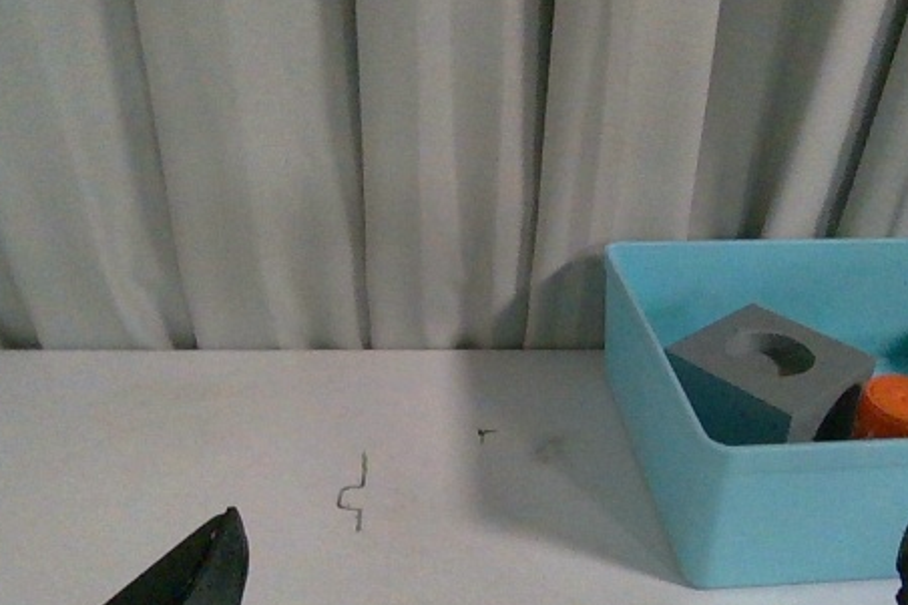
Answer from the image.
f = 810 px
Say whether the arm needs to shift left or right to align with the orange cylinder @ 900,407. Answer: right
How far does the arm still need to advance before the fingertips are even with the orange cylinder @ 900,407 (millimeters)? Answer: 290 mm
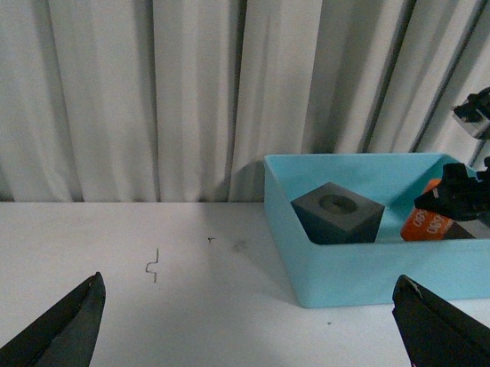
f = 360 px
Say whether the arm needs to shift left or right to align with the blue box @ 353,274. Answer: right
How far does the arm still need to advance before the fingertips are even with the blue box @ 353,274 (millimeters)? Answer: 225 mm
